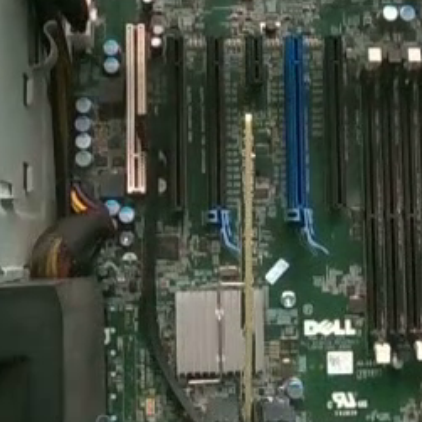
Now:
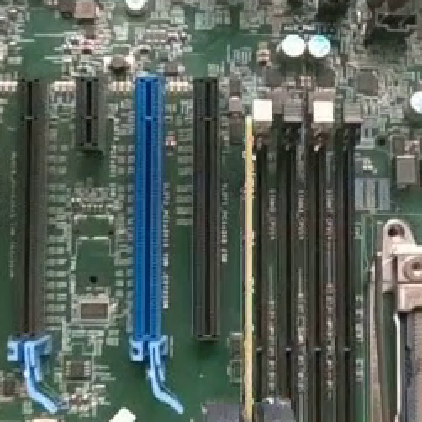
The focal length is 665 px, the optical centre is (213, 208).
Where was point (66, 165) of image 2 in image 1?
[237, 96]
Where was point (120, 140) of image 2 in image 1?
[273, 79]
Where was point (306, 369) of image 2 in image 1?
[403, 230]
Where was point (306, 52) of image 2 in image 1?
[398, 17]
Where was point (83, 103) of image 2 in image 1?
[250, 53]
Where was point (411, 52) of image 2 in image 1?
out of view
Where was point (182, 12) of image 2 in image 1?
out of view
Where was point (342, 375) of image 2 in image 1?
out of view
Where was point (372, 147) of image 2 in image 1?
out of view
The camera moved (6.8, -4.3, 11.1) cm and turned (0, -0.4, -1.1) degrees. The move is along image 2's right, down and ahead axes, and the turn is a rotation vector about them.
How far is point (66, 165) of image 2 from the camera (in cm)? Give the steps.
Same point in image 1: (237, 96)
Lens distortion: small
Without the rotation = (237, 96) rotated by (0, 0.4, 1.1) degrees = (244, 96)
Shift in x = 244 - 66 = 178 px
Pixels from centre = 244 - 213 = 31 px
Depth = (focal length * move right - pixels from centre * move ahead) / shift = (665 * 6.8 - 31 * 11.1) / 178 = (4522 - 344.1) / 178 = 4177.9 / 178 = 23.5 cm
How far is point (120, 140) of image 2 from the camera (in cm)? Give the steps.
Same point in image 1: (273, 79)
Lens distortion: small
Without the rotation = (273, 79) rotated by (0, 0.4, 1.1) degrees = (280, 80)
Shift in x = 280 - 120 = 160 px
Pixels from centre = 280 - 213 = 67 px
Depth = (focal length * move right - pixels from centre * move ahead) / shift = (665 * 6.8 - 67 * 11.1) / 160 = (4522 - 743.7) / 160 = 3778.3 / 160 = 23.6 cm
